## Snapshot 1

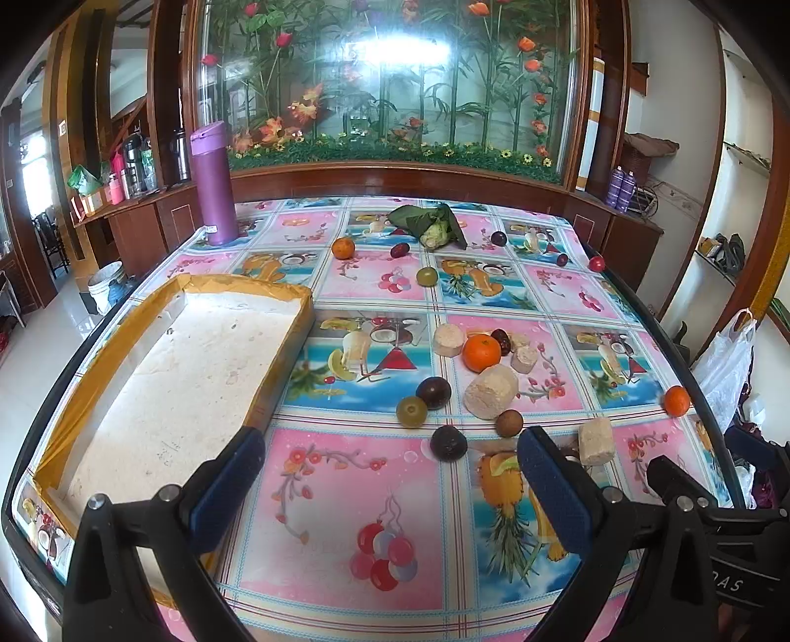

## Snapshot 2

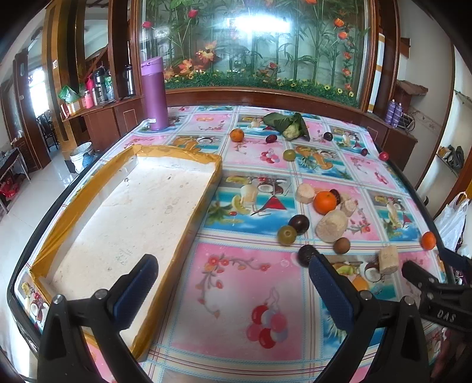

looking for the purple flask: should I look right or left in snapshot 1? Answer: Left
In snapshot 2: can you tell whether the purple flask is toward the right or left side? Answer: Left
